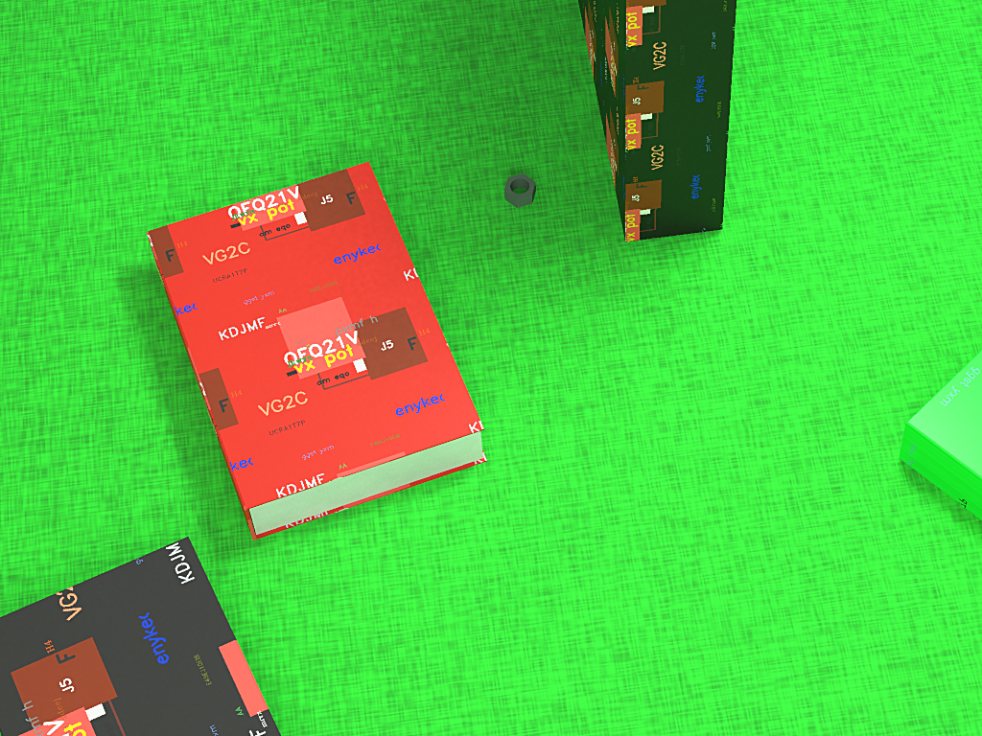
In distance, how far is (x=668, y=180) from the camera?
4.025ft

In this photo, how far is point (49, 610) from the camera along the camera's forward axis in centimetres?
112.2

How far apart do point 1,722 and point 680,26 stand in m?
0.471

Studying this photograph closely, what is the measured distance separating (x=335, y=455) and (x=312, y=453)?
0.039ft

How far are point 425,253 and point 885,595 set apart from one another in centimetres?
32.1

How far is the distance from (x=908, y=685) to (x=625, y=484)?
17.8 centimetres

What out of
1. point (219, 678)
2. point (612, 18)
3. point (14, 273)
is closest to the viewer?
point (219, 678)

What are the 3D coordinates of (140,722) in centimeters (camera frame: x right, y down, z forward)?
(-16.7, 16.8, 108.7)

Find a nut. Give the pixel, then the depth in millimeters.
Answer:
[520, 183], 1290 millimeters

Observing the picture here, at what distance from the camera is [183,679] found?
1.098 m

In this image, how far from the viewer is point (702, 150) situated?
1.209 meters

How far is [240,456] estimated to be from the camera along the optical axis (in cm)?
116.7

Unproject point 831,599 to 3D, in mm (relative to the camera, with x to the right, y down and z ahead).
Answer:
(170, 116, 1143)

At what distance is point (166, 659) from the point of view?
1.105 m

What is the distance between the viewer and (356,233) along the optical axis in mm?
1241

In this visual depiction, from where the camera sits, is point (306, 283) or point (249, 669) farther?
point (306, 283)

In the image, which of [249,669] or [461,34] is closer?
[249,669]

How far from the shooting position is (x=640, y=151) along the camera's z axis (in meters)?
1.203
